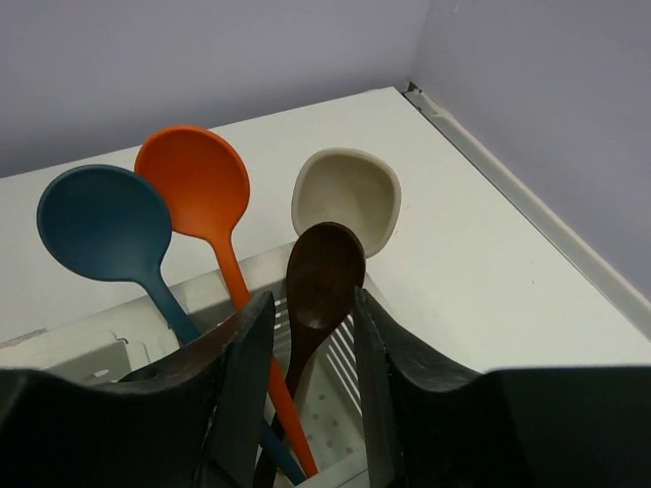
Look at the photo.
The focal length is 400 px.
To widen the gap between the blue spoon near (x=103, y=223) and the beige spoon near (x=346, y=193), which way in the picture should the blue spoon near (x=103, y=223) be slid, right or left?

Left.

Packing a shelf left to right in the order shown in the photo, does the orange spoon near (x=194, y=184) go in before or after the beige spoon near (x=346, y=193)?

Before.

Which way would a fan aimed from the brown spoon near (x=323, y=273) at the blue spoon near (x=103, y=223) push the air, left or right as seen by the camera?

Left.

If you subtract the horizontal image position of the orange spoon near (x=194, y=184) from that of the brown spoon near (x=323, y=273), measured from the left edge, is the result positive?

Yes.

